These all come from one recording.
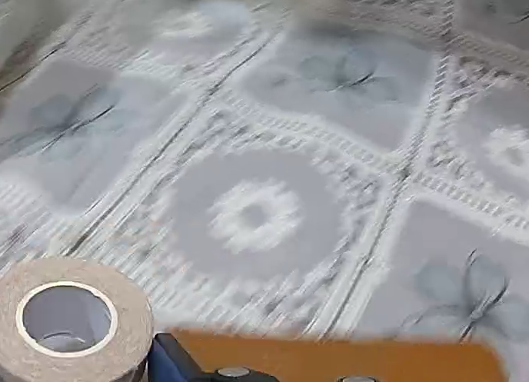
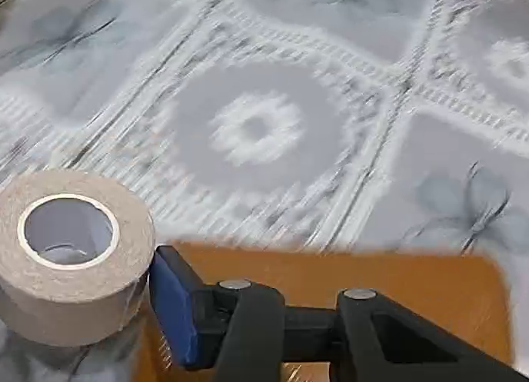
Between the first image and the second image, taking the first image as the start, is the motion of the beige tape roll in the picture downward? No
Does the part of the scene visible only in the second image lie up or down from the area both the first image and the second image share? Down
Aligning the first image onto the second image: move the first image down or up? Up
